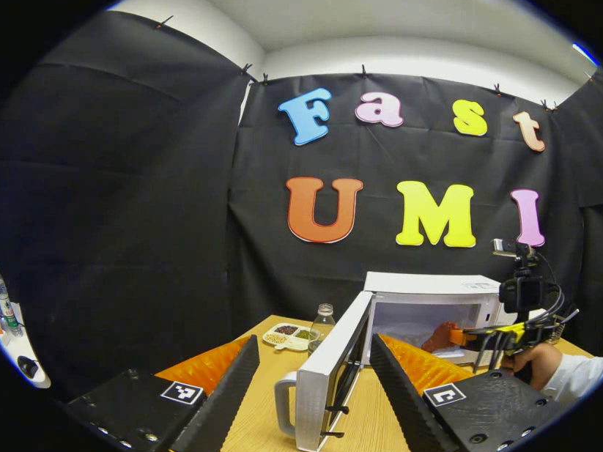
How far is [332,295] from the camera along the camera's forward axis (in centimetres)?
85.8

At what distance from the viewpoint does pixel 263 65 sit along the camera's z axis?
111.9cm

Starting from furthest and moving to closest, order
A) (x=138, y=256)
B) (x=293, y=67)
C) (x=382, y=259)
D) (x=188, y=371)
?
(x=293, y=67), (x=382, y=259), (x=138, y=256), (x=188, y=371)

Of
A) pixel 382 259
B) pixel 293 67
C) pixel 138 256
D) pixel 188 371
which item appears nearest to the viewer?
pixel 188 371

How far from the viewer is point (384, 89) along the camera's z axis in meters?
0.915

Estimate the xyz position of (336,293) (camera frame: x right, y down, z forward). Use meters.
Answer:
(0.132, 0.293, 0.856)

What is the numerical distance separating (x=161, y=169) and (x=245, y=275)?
0.579 m

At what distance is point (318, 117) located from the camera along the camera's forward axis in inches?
38.63

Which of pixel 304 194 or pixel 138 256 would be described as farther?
pixel 304 194

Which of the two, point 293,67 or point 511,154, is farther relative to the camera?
point 293,67

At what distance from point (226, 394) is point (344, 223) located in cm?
84.5

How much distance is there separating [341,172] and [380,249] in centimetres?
38.6

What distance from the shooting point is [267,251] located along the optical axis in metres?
0.917

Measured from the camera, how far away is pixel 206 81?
79.5cm

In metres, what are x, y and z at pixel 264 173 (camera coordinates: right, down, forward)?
(-0.160, -0.249, 0.961)

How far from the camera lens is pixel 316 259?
0.890 m

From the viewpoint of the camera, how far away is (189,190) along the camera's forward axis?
79.7cm

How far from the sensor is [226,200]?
92.4cm

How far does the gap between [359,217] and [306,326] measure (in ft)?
1.622

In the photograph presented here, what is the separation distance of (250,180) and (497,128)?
1.214 meters

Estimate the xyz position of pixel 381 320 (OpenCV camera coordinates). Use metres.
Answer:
(0.184, 0.251, 0.484)

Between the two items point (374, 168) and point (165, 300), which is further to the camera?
point (374, 168)

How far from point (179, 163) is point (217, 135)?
0.227 metres
